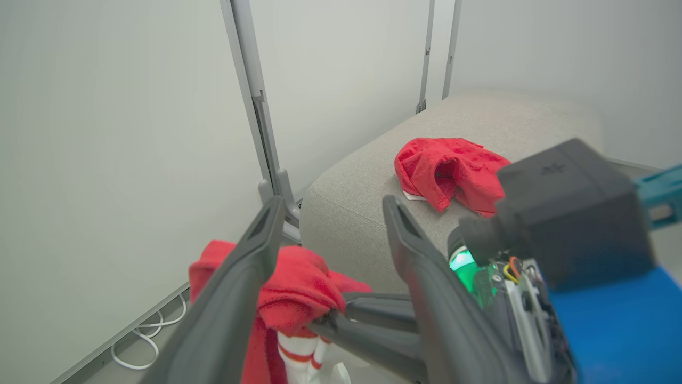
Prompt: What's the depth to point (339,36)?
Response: 88.5 centimetres.

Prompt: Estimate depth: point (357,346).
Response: 11.5 centimetres.

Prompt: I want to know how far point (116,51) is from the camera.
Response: 45.5 centimetres.

